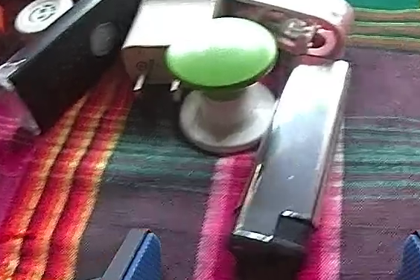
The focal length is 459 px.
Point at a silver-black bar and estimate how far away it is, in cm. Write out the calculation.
Pixel: (296, 151)
Edges: (260, 145), (328, 167)
Size in the image = √((328 − 260)² + (167 − 145)²) = 71 px
True size ≈ 2.2 cm
Depth = focal length × true size ÷ size in the image = 459 × 2.2 ÷ 71 = 14.2 cm
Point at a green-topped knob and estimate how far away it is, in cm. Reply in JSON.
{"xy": [222, 74], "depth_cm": 13.2}
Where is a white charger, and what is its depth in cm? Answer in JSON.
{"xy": [169, 19], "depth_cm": 16.4}
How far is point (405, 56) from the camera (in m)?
0.178
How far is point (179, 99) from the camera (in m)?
0.164
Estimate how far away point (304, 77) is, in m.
0.160
